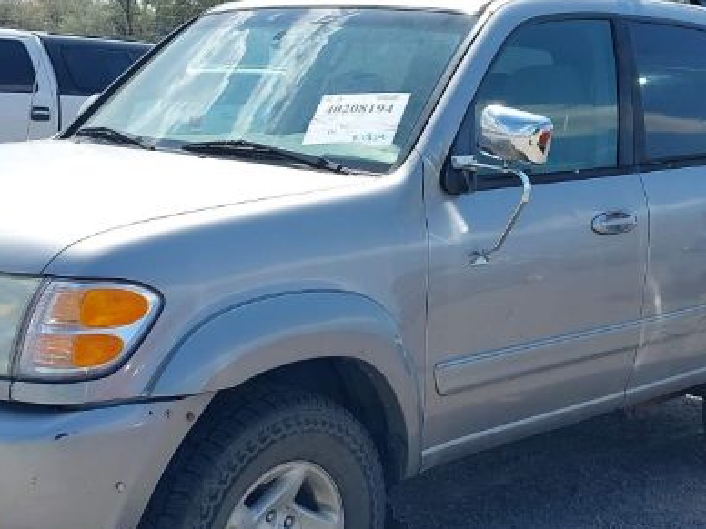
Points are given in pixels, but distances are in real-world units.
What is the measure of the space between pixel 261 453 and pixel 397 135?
1.15 metres

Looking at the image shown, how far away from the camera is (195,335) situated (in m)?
3.05

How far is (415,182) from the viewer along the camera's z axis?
371cm

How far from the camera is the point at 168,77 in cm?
465

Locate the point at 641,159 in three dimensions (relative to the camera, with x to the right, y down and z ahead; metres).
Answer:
(1.06, -0.38, 4.64)

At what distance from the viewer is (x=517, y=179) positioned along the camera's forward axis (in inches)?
158

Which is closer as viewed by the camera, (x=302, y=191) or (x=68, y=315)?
(x=68, y=315)

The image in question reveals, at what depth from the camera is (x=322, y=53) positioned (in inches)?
167

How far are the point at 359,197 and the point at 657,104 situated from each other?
1.71 meters

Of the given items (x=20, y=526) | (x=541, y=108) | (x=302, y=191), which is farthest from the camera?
(x=541, y=108)

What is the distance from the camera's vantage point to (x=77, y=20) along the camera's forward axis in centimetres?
5093

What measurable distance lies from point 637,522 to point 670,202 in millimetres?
1301

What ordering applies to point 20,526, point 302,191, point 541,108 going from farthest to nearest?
point 541,108
point 302,191
point 20,526

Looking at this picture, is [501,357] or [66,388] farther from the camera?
[501,357]

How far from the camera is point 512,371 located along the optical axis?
4059mm

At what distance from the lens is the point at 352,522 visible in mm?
3544

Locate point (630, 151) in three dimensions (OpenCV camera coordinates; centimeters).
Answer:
(101, -41, 460)

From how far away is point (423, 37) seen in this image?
4.16 metres

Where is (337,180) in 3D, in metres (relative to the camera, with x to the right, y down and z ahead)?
(-0.05, -0.24, 3.66)

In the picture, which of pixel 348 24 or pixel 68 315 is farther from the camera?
pixel 348 24

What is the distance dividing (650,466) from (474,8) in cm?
252

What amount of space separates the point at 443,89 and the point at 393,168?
13.6 inches

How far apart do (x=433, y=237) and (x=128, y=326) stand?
3.66 ft
